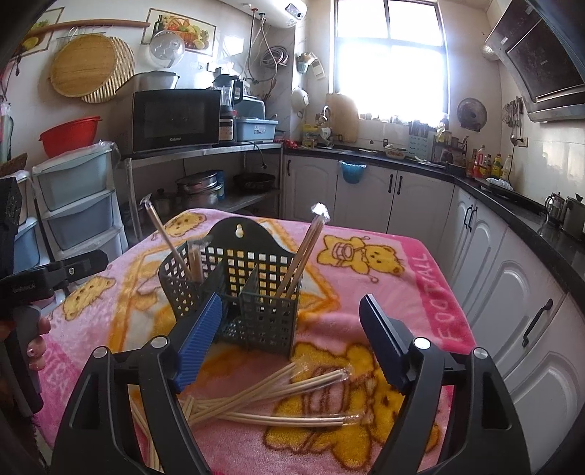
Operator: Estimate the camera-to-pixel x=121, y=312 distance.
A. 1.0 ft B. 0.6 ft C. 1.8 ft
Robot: A
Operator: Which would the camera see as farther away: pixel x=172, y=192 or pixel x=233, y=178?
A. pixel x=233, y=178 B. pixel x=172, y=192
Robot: A
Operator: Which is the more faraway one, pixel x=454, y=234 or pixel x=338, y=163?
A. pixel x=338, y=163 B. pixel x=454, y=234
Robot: A
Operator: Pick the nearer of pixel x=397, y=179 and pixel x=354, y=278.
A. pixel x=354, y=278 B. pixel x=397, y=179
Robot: A
